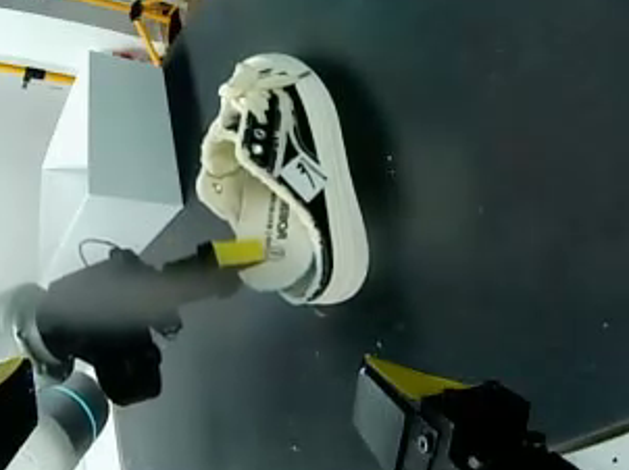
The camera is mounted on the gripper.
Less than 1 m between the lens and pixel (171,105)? yes
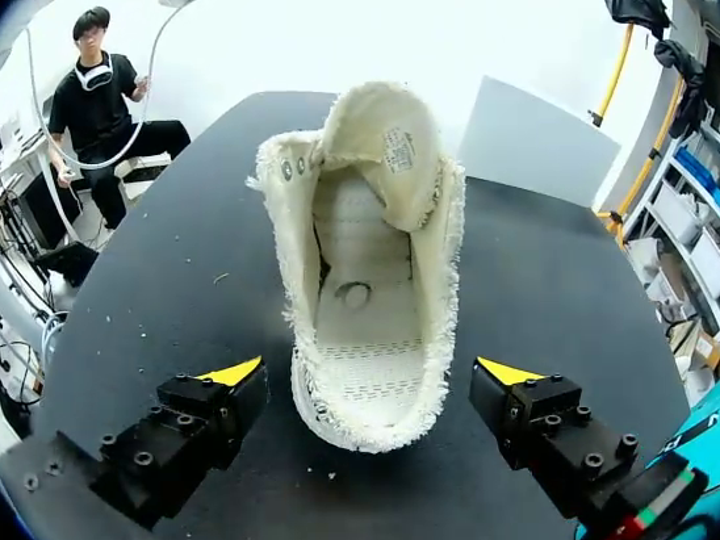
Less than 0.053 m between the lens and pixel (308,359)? no
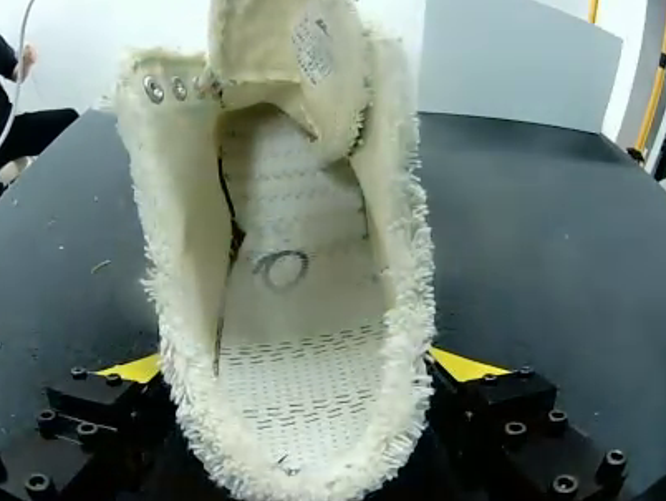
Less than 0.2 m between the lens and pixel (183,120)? yes
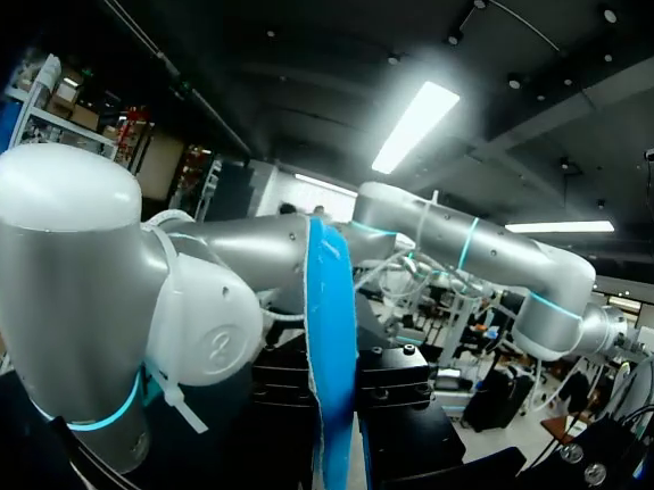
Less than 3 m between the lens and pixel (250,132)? no
